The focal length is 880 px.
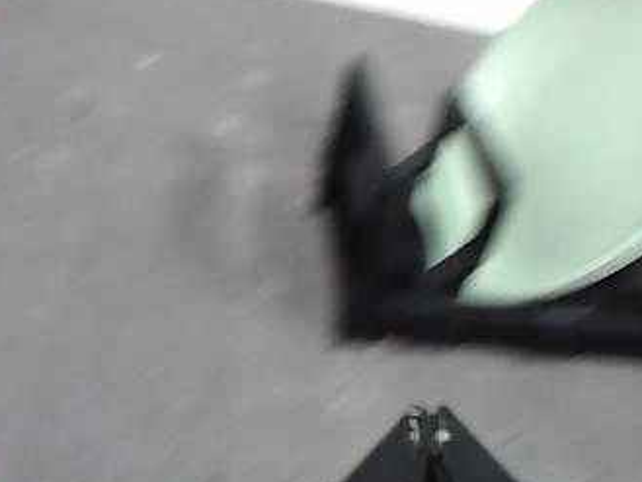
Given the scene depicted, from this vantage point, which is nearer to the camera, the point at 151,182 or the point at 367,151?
the point at 367,151

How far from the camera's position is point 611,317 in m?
0.401

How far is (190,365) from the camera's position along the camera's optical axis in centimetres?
34.9

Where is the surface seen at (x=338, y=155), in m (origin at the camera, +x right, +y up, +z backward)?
(0.009, 0.043, -0.445)

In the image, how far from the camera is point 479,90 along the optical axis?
452 mm

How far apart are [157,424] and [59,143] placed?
0.201m

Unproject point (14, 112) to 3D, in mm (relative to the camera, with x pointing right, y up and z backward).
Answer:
(-158, 67, -487)

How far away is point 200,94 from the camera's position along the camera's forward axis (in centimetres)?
55.5

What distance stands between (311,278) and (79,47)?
253 mm

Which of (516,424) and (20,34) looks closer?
(516,424)

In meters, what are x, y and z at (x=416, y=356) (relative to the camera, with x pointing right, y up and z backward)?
(0.041, -0.050, -0.380)

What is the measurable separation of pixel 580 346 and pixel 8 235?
0.256 metres

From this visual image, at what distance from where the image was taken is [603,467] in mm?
342

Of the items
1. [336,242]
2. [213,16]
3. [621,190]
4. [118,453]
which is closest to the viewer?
[118,453]

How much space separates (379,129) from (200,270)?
101 millimetres

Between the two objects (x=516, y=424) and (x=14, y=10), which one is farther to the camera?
(x=14, y=10)

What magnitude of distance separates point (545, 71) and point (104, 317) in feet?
0.801

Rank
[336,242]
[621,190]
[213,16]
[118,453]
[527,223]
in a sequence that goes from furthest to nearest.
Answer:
1. [213,16]
2. [336,242]
3. [527,223]
4. [621,190]
5. [118,453]

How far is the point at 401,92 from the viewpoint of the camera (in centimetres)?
62.7

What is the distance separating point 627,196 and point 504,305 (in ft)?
0.239

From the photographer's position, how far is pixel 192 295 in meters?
0.385

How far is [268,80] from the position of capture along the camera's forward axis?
594 mm

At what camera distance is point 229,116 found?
0.538 metres
